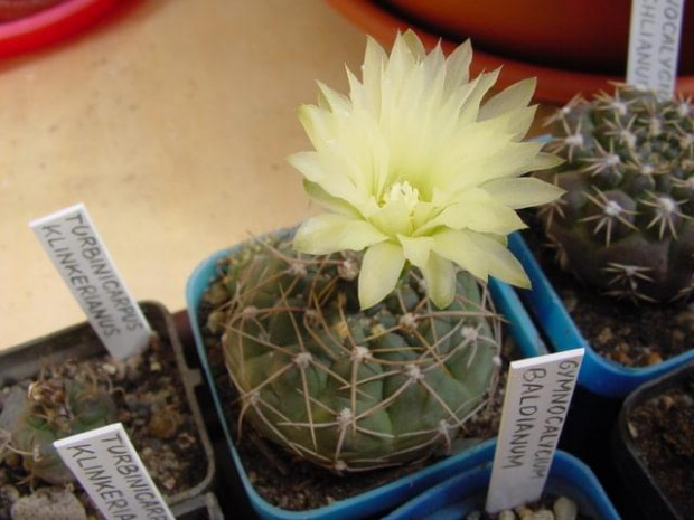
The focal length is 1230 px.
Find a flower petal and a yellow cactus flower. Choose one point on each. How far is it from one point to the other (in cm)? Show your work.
Flower petal: at (477, 215), depth ≈ 24.3 cm
Yellow cactus flower: at (421, 170), depth ≈ 25.9 cm
Gap in the image plane ≈ 1.4 cm
Depth gap = 25.9 − 24.3 = 1.6 cm
Total distance = √(gap in the image plane² + depth gap²) = √(1.4² + 1.6²) = 2.1 cm
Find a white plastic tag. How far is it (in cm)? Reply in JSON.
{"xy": [531, 426], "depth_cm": 27.3}
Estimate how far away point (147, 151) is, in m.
0.41
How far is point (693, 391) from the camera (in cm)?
32.0
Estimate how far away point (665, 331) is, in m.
0.34
